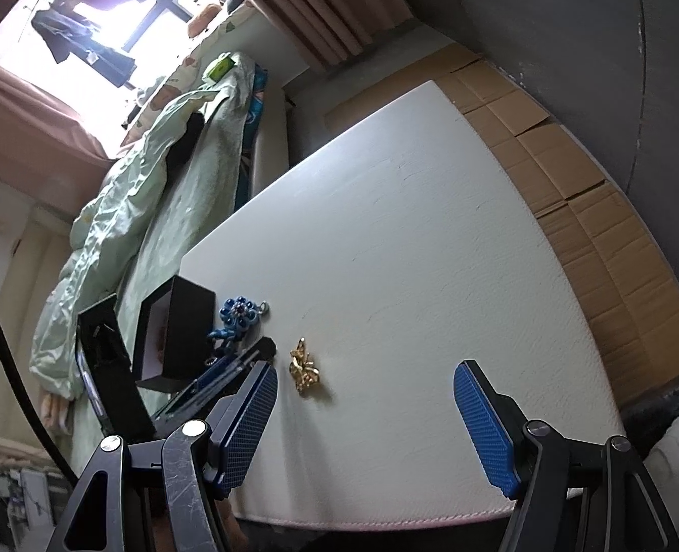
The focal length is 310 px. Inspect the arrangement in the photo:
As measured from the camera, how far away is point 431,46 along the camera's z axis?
1058 mm

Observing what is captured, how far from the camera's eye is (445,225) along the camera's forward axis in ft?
0.665

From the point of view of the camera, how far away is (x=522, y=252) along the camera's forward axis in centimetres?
16.1

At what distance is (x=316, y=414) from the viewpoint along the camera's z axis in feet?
0.689

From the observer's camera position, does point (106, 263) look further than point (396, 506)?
Yes

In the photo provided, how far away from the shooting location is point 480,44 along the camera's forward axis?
778mm

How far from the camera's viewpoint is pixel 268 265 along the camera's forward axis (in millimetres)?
312

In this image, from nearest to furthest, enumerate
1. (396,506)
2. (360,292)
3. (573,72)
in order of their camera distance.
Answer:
1. (396,506)
2. (360,292)
3. (573,72)

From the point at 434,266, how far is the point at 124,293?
2.543 feet

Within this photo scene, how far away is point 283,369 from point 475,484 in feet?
0.557

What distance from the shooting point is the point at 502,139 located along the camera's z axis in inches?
27.34

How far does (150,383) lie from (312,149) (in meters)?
1.119

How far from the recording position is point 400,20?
1.166 meters

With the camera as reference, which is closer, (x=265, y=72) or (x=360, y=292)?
(x=360, y=292)

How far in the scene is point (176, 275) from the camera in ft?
1.034

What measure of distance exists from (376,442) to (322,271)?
142 mm

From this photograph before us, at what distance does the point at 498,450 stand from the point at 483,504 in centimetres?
9.5

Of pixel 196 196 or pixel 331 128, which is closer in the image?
pixel 196 196

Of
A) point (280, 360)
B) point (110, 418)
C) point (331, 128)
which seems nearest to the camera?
point (110, 418)

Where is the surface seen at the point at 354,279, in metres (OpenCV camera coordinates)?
(0.011, 0.003, 0.236)

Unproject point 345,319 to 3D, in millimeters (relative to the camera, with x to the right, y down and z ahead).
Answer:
(4, 32, 227)

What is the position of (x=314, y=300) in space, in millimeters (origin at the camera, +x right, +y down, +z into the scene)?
(-21, 20, 254)

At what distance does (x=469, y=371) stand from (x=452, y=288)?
91 mm
